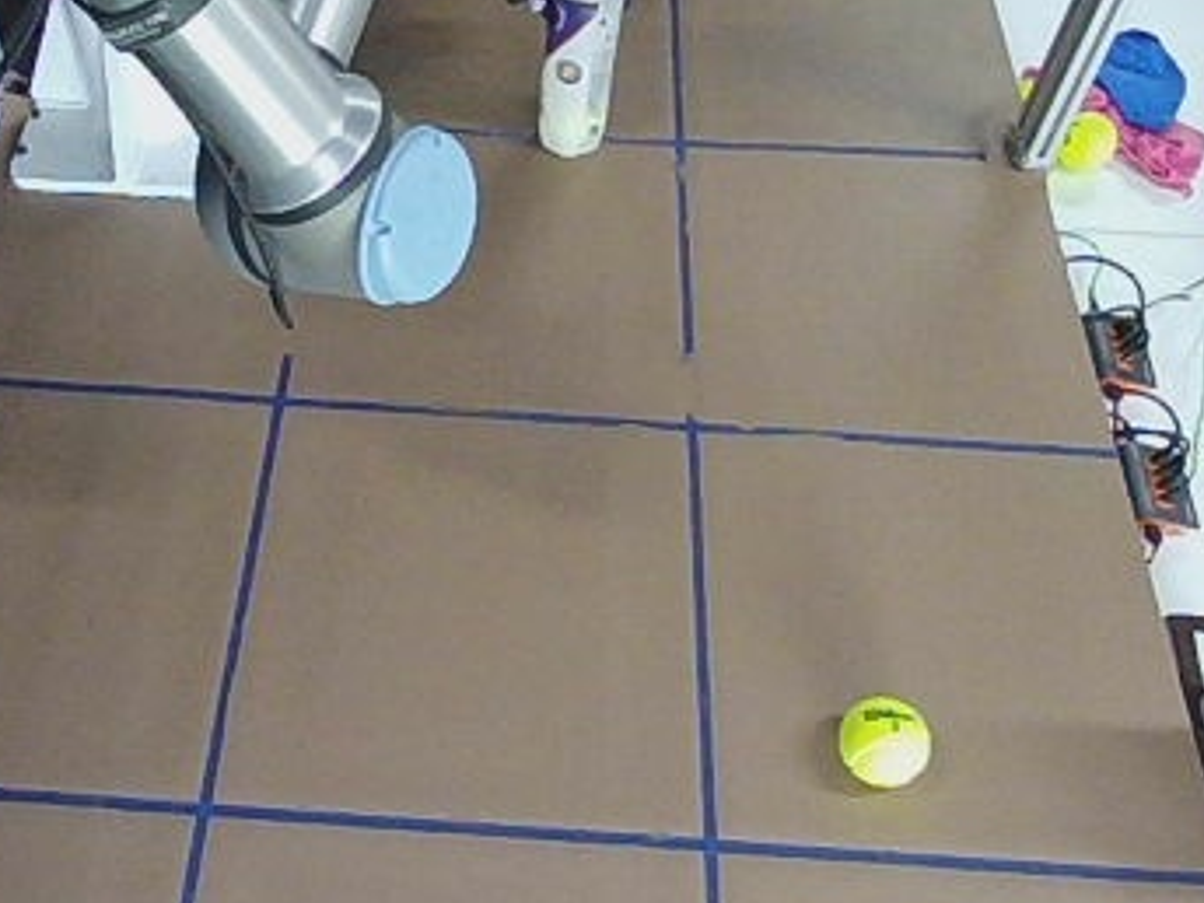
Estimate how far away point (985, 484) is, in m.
1.197
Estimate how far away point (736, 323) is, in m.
1.311
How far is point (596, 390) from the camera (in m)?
1.262
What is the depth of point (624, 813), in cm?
102.0
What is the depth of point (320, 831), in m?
1.010
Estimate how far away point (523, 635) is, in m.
1.108
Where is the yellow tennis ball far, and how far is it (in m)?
(883, 740), 0.999 m
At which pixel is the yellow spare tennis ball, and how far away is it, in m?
(1086, 145), 1.551 m
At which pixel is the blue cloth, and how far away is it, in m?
(1139, 71), 1.666 m
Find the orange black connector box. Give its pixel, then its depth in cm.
(1118, 337), 138.0 cm
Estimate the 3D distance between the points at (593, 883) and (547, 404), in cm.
46.0
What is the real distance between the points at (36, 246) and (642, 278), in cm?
63.9
